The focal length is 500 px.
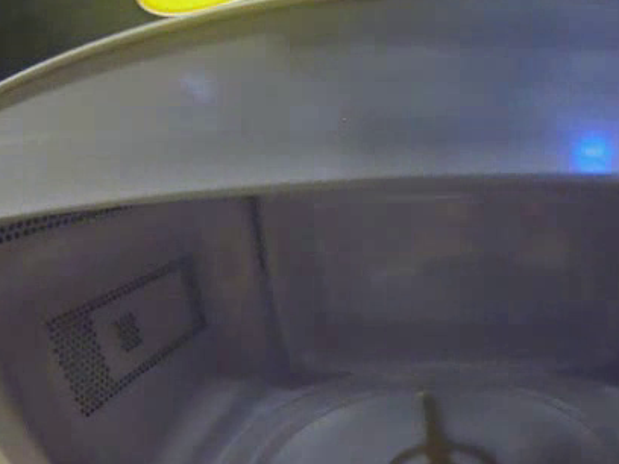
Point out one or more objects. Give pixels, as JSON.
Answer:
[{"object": "white microwave", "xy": [509, 84]}, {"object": "round glass turntable", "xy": [540, 446]}]

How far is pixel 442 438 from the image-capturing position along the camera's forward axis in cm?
20.6

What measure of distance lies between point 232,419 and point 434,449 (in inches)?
4.25

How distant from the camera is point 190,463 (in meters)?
0.211

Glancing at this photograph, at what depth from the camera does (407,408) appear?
23.4 centimetres

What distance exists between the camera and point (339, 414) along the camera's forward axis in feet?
0.795

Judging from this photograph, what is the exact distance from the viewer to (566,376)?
0.736 ft

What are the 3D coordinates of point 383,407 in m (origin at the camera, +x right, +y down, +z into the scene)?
(0.033, 0.102, 0.240)

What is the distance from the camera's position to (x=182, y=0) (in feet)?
1.708

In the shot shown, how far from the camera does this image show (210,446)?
225 millimetres

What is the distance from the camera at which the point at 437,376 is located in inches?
9.95

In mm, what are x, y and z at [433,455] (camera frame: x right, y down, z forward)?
(48, 115, 198)

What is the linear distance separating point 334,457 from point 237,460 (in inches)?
1.93
